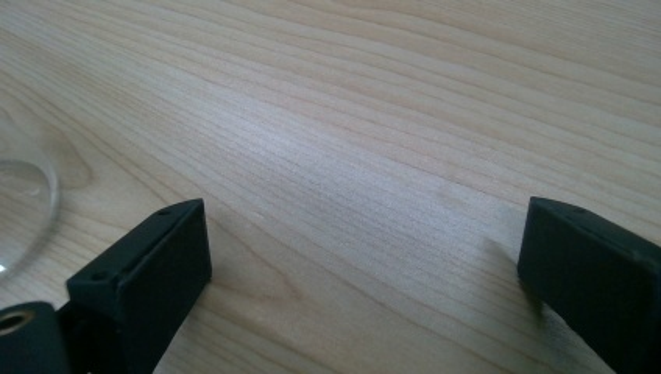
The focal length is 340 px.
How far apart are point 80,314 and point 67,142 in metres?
0.091

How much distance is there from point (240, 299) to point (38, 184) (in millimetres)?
80

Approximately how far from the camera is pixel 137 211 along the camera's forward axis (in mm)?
107

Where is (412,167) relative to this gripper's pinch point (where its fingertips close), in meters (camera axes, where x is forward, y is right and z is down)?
(0.000, 0.019, -0.015)

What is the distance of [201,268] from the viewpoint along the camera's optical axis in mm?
83

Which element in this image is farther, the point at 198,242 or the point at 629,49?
the point at 629,49

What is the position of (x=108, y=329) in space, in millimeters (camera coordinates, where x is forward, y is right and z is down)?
(55, -36, 23)

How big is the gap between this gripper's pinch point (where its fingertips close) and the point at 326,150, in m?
0.024

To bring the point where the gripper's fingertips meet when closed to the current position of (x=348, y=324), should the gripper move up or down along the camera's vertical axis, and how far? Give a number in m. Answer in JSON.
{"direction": "down", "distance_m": 0.028}

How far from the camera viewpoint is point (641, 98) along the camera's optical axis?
125mm

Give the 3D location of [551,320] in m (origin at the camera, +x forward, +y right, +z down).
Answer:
(0.090, 0.060, 0.036)

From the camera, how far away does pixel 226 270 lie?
98mm

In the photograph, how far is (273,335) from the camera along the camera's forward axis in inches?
3.52

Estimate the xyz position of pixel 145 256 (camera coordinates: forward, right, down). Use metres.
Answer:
(0.062, -0.034, 0.013)

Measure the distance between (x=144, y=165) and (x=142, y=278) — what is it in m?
0.066

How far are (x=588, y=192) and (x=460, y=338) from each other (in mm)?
65

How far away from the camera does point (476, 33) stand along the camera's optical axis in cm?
14.3

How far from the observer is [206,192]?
10.9 cm

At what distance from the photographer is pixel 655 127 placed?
119 mm

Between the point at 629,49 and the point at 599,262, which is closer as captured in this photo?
the point at 599,262

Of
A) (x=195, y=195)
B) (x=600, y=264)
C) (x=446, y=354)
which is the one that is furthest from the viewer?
(x=195, y=195)

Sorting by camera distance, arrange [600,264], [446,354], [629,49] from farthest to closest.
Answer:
[629,49], [446,354], [600,264]

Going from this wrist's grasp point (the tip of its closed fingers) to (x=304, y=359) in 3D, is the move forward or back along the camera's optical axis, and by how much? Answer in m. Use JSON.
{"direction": "back", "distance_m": 0.026}

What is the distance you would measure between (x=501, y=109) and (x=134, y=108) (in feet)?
0.446

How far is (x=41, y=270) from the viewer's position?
0.098 metres

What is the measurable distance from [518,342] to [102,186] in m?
0.133

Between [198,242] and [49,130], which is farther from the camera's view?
[49,130]
